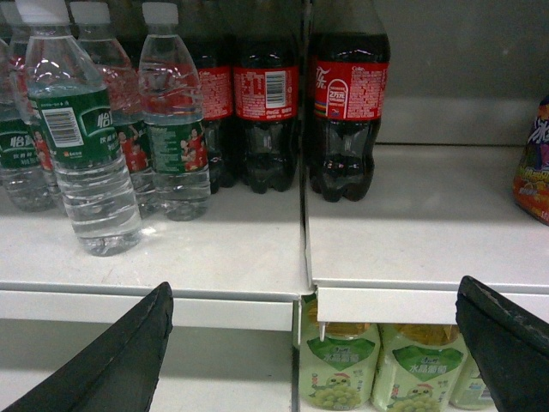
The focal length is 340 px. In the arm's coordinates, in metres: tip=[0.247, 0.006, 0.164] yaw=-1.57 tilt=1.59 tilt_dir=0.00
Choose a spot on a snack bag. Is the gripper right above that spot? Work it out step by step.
Snack bag: pixel (533, 164)
Going straight down, the gripper lands: below the image
Offset right in the image ≈ 0.273 m
Offset up in the image ≈ 0.293 m
Image right, in the arm's axes = (cos(yaw), sin(yaw)) = (cos(-1.57), sin(-1.57)) = (0.001, -1.000)
Image up, in the arm's axes = (-sin(yaw), cos(yaw)) = (1.000, 0.001)
Move = offset right × image right + offset up × image up = 0.273 × (0.001, -1.000) + 0.293 × (1.000, 0.001) = (0.293, -0.273) m
Goal = tip + move = (0.247, 0.006) + (0.293, -0.273) = (0.540, -0.267) m
Distance to move = √(0.293² + (-0.273)²) = 0.400 m
Lined up (within 0.02 m)? 0.400 ≥ 0.02, so no
